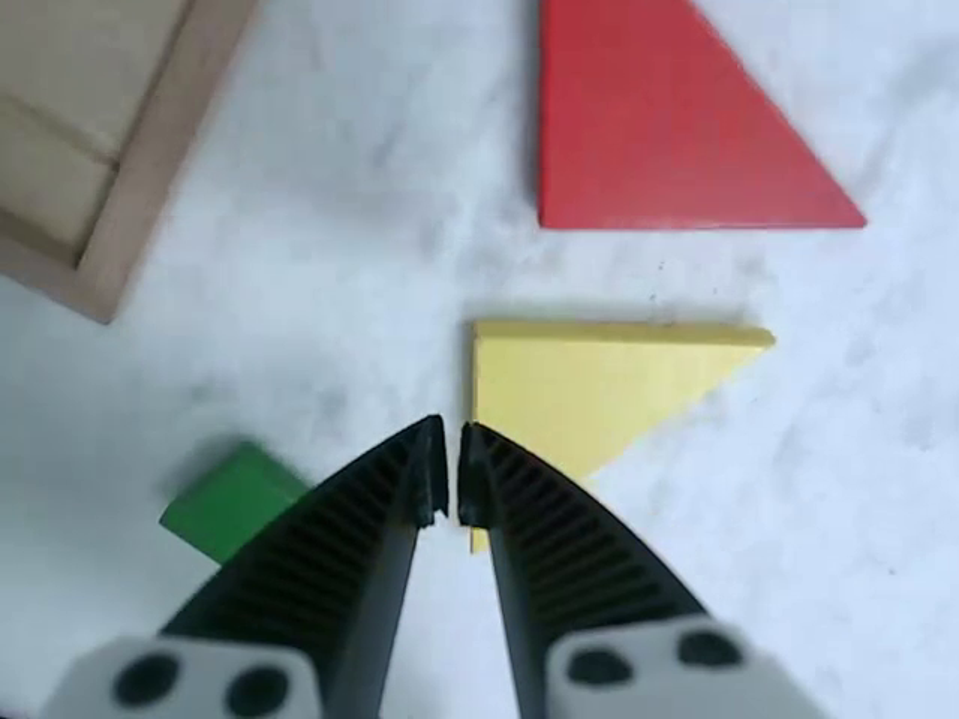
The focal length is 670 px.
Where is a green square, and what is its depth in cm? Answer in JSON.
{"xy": [233, 504], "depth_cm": 17.0}
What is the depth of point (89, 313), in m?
0.149
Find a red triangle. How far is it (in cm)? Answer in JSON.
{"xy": [660, 137], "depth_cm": 13.0}
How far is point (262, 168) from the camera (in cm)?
14.2
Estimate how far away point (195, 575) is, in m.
0.195
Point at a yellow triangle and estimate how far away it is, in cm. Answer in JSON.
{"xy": [594, 399], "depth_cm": 15.6}
